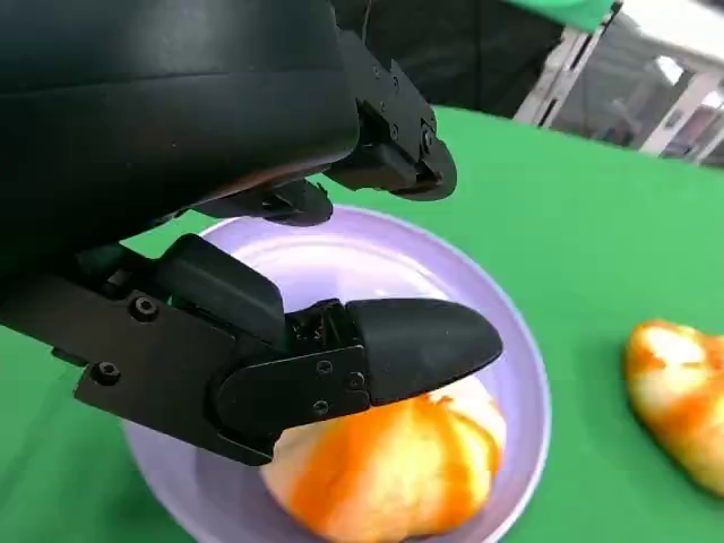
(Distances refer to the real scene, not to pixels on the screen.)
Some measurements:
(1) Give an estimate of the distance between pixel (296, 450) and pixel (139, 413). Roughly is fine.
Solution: 8 centimeters.
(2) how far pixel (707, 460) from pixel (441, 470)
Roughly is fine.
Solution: 15 centimeters.
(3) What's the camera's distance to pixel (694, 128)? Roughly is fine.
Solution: 179 centimeters.
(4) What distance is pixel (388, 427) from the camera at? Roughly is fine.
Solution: 16 centimeters.
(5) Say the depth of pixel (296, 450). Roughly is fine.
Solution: 16 centimeters.
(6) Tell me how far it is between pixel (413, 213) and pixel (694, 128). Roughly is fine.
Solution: 203 centimeters.
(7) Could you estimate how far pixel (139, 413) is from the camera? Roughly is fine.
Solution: 9 centimeters.
